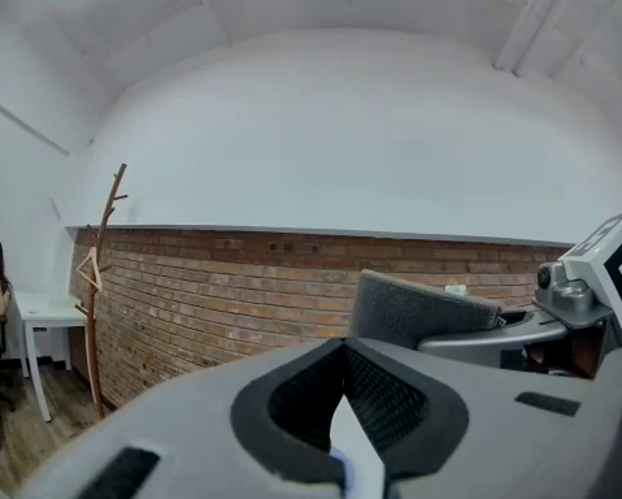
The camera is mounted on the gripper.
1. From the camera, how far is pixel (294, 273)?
869 millimetres
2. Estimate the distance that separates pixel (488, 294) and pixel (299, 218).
917 millimetres
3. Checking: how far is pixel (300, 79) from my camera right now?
893 millimetres
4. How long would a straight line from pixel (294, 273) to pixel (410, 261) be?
517 millimetres
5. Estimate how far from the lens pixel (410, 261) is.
777 millimetres
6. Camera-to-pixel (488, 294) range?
670 millimetres
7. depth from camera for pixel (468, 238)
621 millimetres
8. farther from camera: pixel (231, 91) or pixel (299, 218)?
Pixel (231, 91)
